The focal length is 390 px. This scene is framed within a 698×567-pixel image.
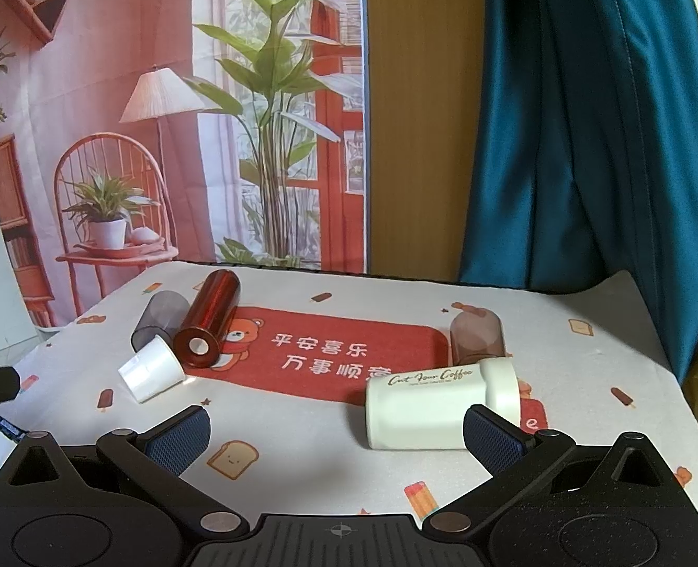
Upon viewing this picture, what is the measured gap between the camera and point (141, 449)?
0.270ft

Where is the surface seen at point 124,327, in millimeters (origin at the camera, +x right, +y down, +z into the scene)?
(-361, 65, 551)

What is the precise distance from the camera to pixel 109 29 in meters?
0.675

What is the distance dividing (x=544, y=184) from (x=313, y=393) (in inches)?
17.35

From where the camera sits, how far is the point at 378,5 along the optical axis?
0.640 m

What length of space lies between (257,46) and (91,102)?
1.510 feet

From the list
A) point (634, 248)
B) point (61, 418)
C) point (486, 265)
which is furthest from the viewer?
point (486, 265)

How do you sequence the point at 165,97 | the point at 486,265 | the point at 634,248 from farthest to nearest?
the point at 165,97, the point at 486,265, the point at 634,248

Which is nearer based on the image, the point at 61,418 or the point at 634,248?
the point at 61,418

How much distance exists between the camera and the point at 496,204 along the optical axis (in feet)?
1.920

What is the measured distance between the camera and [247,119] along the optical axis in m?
0.803

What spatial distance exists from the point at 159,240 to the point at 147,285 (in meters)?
0.302

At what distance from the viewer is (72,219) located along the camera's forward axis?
3.002ft

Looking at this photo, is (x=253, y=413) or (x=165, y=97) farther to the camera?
(x=165, y=97)

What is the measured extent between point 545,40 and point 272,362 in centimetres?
58.5

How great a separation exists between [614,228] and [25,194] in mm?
1445

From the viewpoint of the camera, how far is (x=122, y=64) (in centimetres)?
72.3

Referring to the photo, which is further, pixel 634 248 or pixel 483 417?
pixel 634 248

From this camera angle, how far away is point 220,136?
0.821 meters

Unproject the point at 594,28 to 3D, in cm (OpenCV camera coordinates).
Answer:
(29.7, -31.9, 32.8)

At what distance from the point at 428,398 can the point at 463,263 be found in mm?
407

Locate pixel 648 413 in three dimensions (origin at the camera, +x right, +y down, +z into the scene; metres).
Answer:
(0.369, 0.149, 0.353)

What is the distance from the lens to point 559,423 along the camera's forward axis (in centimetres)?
36.2
